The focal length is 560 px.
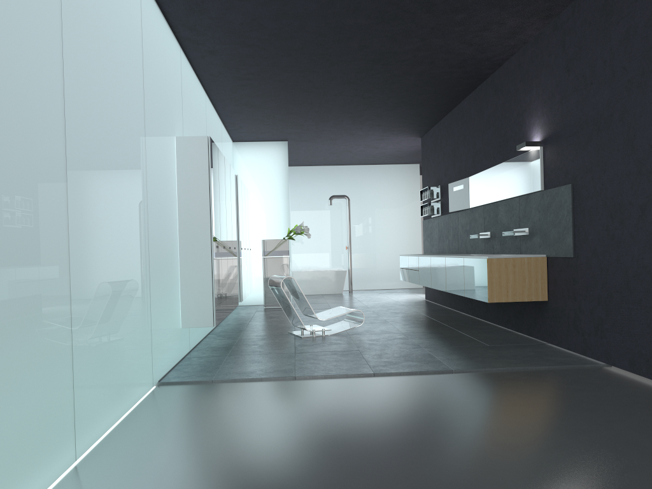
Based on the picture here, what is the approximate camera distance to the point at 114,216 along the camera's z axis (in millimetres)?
4217

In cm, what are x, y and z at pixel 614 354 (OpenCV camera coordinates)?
(278, 95, 544)

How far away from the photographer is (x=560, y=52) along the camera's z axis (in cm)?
634

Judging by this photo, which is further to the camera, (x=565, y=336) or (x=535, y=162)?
(x=535, y=162)

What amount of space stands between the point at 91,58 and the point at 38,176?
1.25 m

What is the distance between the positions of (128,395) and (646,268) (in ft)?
14.7

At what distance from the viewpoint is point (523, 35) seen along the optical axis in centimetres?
694

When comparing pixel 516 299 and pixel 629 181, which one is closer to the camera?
pixel 629 181

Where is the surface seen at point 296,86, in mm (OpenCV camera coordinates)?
(-464, -2660, 8839)

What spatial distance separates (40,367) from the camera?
2.92 m

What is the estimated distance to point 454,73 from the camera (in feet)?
27.5

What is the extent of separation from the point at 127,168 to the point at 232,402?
6.85ft

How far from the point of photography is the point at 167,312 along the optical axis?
19.2ft

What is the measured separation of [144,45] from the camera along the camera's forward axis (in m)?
5.23

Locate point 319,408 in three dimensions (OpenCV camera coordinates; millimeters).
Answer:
(-52, 1177, 4383)

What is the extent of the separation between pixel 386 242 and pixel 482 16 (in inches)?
431

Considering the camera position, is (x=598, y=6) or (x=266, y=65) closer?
(x=598, y=6)

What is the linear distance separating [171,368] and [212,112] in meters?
5.25

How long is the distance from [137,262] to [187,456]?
1.95 meters

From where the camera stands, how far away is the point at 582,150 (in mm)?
5916

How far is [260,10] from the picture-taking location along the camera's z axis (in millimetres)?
6019

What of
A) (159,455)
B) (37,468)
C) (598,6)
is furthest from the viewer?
(598,6)

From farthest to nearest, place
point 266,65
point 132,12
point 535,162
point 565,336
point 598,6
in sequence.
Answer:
1. point 266,65
2. point 535,162
3. point 565,336
4. point 598,6
5. point 132,12
